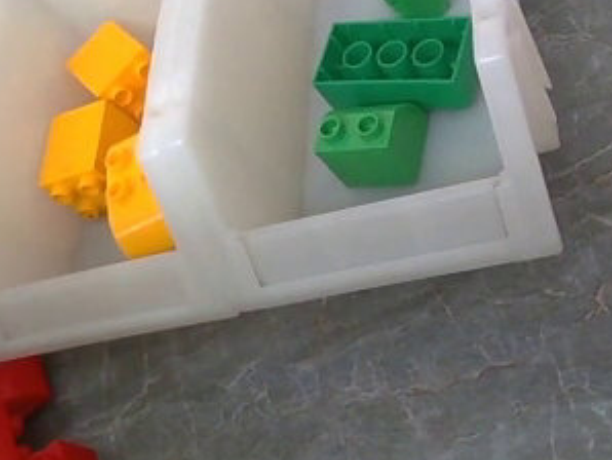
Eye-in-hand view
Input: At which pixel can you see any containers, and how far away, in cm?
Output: (212, 274), 29.3cm
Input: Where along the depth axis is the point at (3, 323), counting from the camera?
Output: It's roughly 34.2cm from the lens.
